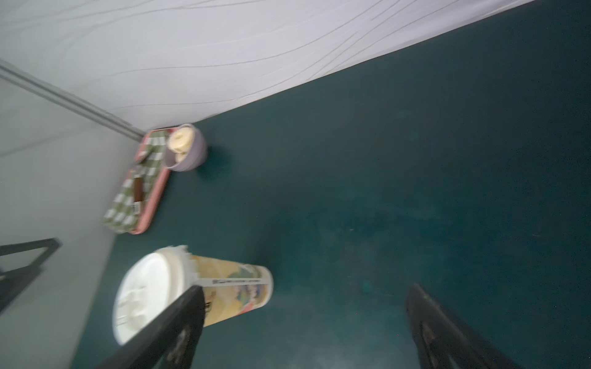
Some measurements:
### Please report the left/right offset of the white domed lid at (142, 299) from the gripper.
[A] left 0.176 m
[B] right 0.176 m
A

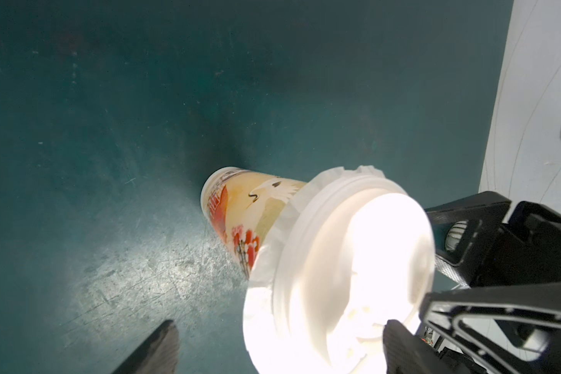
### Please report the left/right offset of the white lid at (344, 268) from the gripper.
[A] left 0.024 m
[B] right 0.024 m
B

